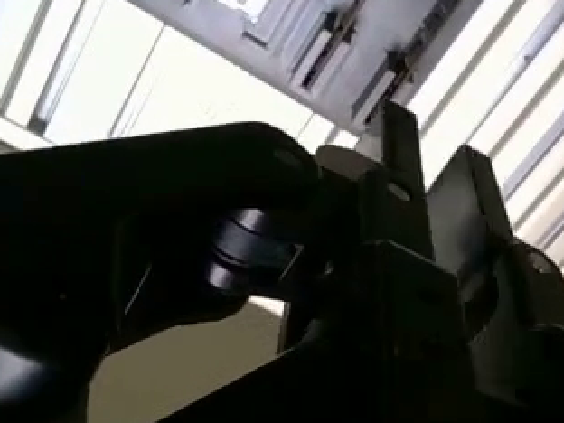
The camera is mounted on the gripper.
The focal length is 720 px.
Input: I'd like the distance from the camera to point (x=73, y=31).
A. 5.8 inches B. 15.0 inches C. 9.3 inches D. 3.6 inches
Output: B.
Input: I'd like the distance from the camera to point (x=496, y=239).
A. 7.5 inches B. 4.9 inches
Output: B.
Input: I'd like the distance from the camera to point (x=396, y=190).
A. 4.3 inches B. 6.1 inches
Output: A.
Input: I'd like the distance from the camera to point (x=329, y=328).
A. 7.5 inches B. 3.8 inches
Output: B.
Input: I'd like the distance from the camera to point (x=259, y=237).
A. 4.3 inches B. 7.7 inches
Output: A.
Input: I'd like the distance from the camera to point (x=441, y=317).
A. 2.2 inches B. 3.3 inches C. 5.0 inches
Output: B.
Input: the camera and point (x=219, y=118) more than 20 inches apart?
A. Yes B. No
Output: B.
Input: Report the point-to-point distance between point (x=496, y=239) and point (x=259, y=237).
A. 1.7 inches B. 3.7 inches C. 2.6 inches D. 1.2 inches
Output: A.
